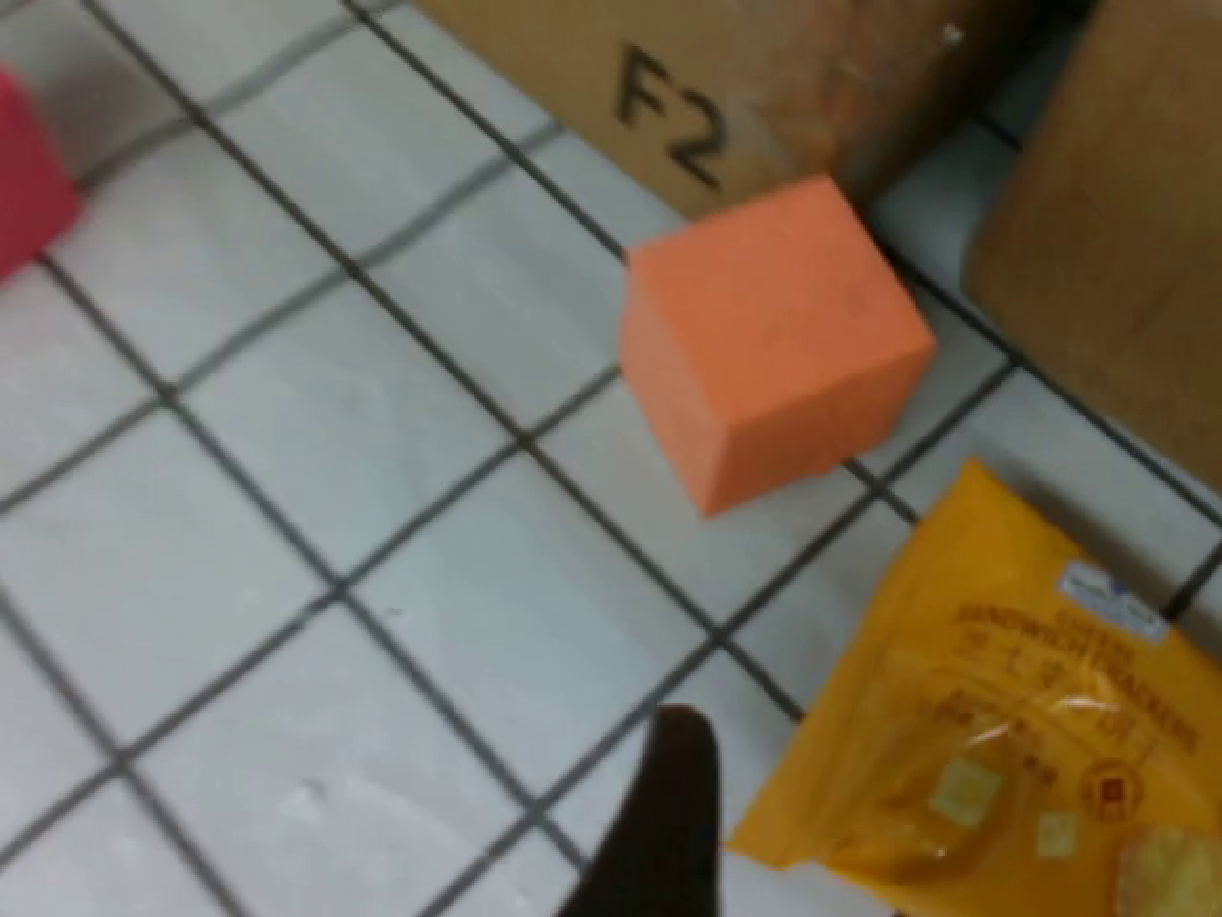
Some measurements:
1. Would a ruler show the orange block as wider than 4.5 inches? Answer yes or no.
No
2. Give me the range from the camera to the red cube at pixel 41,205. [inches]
7.8 inches
